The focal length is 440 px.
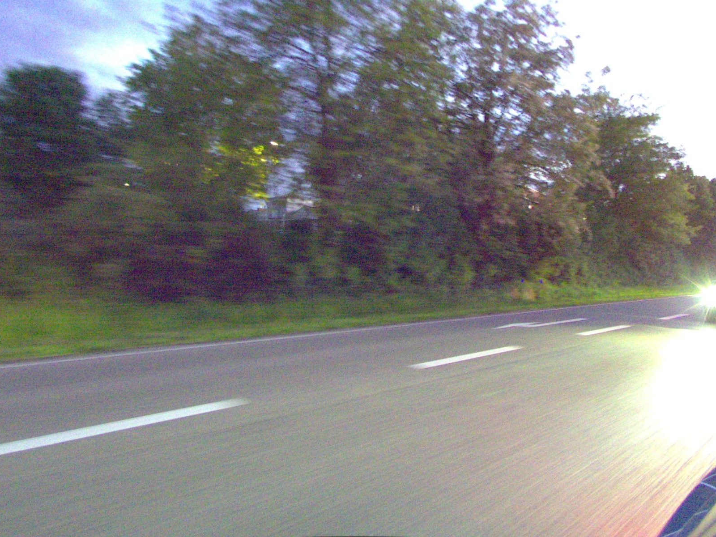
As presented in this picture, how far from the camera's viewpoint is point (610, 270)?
32.7 metres

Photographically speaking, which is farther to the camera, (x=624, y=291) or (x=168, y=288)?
(x=624, y=291)

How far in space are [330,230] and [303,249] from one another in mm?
2134

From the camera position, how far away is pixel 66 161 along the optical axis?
20.5 meters

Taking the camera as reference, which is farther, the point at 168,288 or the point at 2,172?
the point at 2,172

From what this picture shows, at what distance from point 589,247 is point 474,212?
10330 millimetres

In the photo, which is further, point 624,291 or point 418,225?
point 624,291

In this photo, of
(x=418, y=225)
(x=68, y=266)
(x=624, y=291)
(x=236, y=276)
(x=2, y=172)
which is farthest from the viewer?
(x=624, y=291)

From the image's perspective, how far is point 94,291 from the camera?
1033 cm

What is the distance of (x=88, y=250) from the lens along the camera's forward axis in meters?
10.7

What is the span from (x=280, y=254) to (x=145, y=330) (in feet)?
18.2

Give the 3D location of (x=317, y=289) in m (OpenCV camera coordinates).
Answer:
(-1.39, 0.69, 14.98)

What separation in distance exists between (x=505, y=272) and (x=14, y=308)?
20358 mm

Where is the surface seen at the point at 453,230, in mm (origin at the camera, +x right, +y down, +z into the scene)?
(4725, -1804, 22087)

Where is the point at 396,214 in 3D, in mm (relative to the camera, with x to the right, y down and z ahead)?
(1495, -2057, 17426)

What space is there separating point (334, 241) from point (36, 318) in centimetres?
1023

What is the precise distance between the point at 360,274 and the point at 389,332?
289 inches

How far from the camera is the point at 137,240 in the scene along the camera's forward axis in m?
12.1

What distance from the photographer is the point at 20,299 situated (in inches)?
391

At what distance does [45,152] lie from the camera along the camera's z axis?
20.9 metres

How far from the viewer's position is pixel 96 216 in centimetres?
1075

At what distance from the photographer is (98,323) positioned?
9.53 meters

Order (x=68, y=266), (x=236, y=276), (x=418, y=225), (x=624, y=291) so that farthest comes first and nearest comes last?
1. (x=624, y=291)
2. (x=418, y=225)
3. (x=236, y=276)
4. (x=68, y=266)
